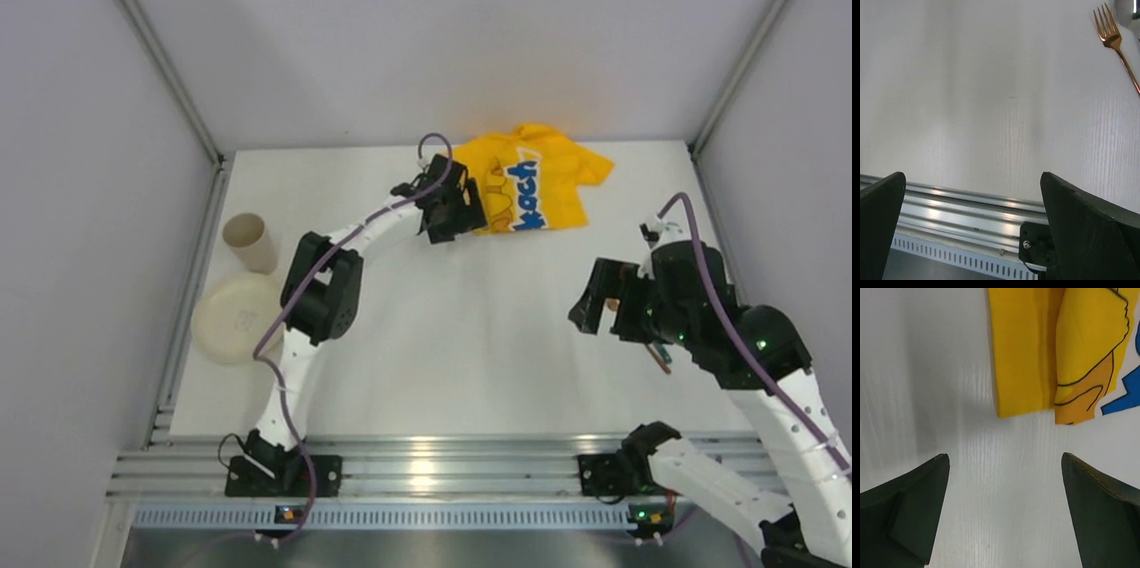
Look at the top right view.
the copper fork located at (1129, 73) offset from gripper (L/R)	right: 22 centimeters
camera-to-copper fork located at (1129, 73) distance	31 centimeters
